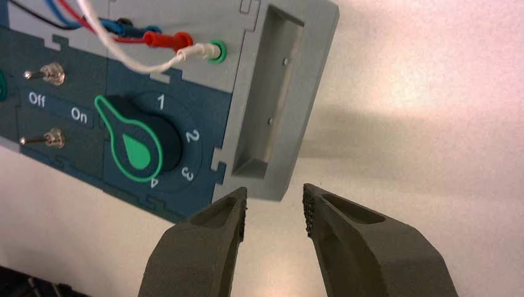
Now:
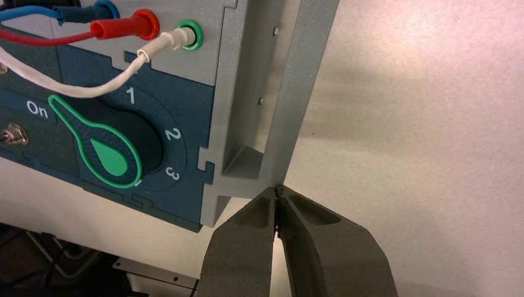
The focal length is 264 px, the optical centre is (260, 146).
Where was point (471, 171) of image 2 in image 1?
[471, 216]
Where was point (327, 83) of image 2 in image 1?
[331, 138]
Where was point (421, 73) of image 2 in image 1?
[410, 129]
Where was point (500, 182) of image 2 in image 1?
[500, 226]
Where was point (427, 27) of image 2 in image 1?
[410, 93]
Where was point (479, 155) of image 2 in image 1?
[474, 200]
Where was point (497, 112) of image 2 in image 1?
[482, 161]
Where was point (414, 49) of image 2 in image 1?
[402, 109]
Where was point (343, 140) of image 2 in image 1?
[349, 188]
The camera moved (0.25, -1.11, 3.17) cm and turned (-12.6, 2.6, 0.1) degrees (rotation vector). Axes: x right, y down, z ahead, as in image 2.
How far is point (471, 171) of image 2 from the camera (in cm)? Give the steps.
Match in image 1: (471, 216)
Lens distortion: small
With the camera's turn undone = (471, 216) rotated by (12.6, -2.6, -0.1) degrees = (446, 155)
Parallax in x = 446 - 471 = -25 px
Pixels from centre = 446 - 260 = 186 px
Depth = (focal length * move right - pixels from centre * move ahead) / parallax = (264 * 0.25 - 186 * 3.17) / (-25) = (66 - 589.62) / (-25) = -523.62 / (-25) = 20.9 cm
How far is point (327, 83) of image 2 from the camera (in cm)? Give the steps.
Match in image 1: (331, 138)
Lens distortion: small
With the camera's turn undone = (331, 138) rotated by (12.6, -2.6, -0.1) degrees = (320, 79)
Parallax in x = 320 - 327 = -7 px, too small to triangulate
Depth ≈ 20.3 cm
